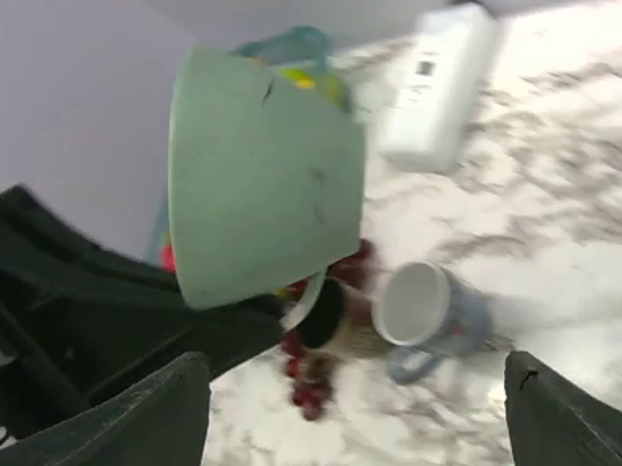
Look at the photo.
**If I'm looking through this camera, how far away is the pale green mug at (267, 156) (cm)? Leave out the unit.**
19.1

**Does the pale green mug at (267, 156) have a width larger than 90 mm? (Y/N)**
N

